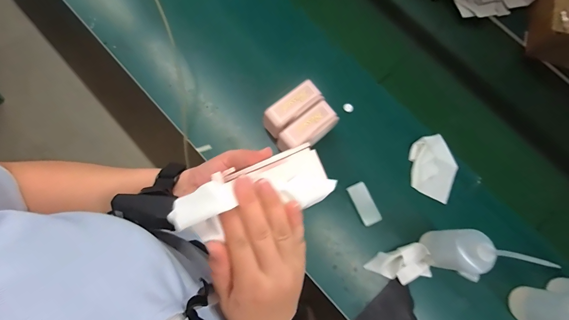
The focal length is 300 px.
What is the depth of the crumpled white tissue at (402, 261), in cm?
64.0
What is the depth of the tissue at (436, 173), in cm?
72.0
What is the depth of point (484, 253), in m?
0.528
